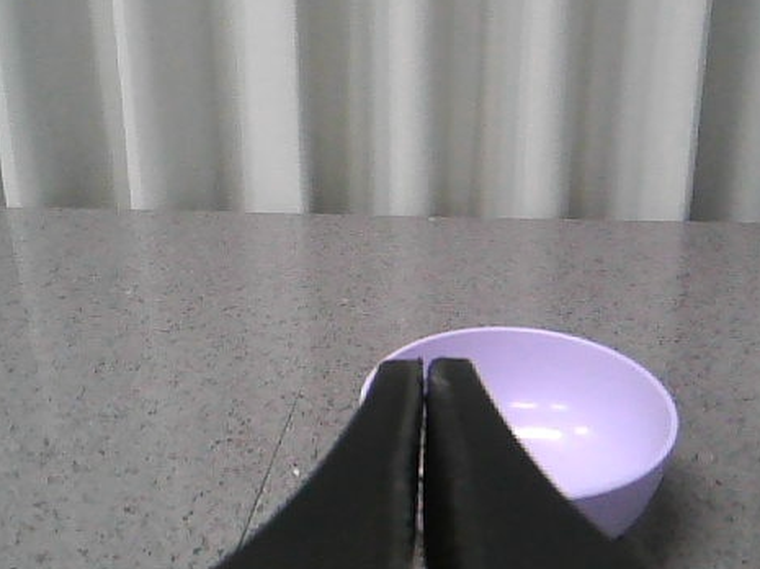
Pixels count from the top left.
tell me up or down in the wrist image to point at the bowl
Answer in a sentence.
Camera frame says down.
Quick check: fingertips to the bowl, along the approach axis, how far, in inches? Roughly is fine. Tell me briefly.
9 inches forward.
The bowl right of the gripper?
Yes.
